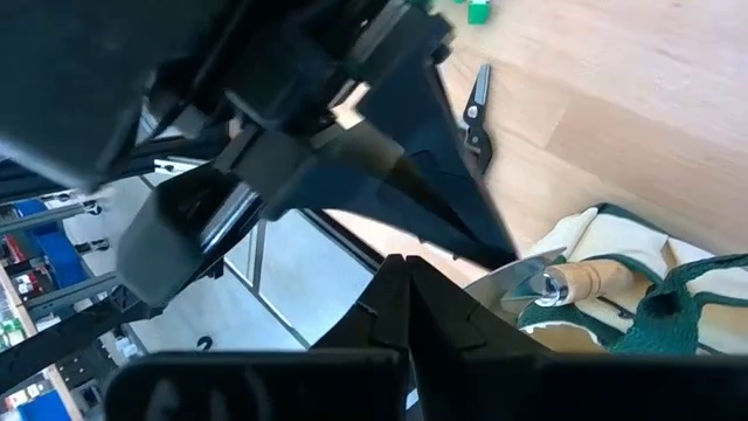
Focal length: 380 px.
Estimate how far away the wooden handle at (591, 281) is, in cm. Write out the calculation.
Real size ≈ 1.6 cm
Edge pixels: (586, 261), (595, 296)
Apparent size = sqrt((595 - 586)^2 + (296 - 261)^2) = 36 px
Depth = focal length * real size / apparent size = 380 * 1.6 / 36 = 16.9 cm
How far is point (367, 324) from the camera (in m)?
0.066
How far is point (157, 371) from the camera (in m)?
0.034
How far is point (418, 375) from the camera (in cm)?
8.7
